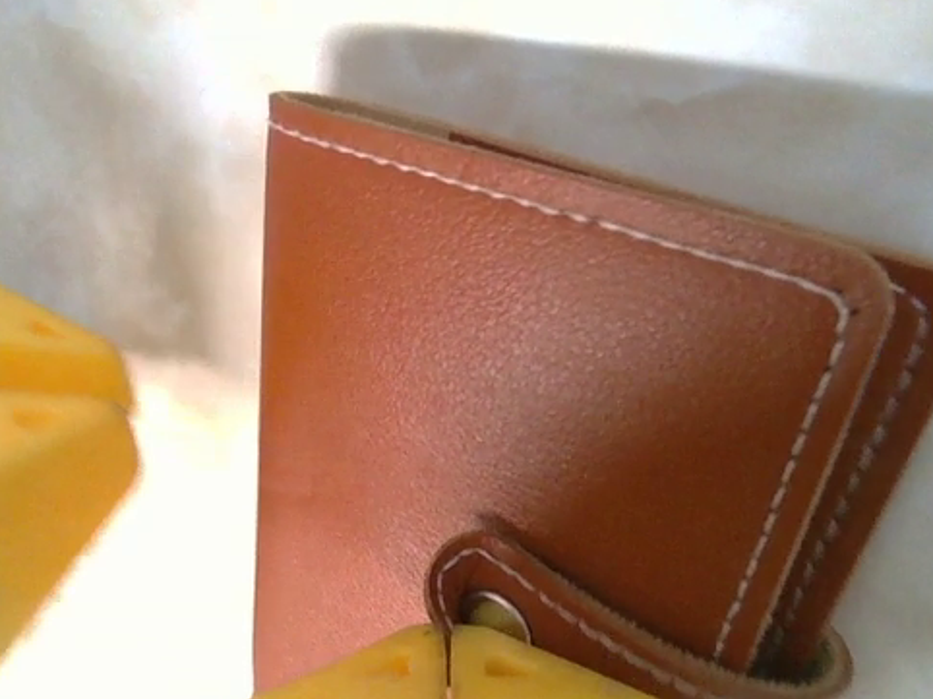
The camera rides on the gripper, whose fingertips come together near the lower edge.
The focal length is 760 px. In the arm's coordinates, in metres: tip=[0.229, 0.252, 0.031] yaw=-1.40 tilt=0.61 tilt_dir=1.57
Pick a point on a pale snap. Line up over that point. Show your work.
Pale snap: pixel (496, 608)
Spot straight below the gripper: (535, 580)
Offset right in the image ≈ 0.003 m
Offset up in the image ≈ 0.008 m, ignoring height (the point only appears below the landing spot because of the viewpoint)
Image right, in the arm's axes = (cos(yaw), sin(yaw)) = (cos(-1.40), sin(-1.40)) = (0.170, -0.985)
Image up, in the arm's axes = (-sin(yaw), cos(yaw)) = (0.985, 0.170)
Move = offset right × image right + offset up × image up = 0.003 × (0.170, -0.985) + 0.008 × (0.985, 0.170) = (0.008, -0.002) m
Goal = tip + move = (0.229, 0.252) + (0.008, -0.002) = (0.237, 0.250) m
Length of the move = √(0.008² + (-0.002)²) = 0.008 m
Lined up already (within 0.02 m)? 0.008 < 0.02, so yes
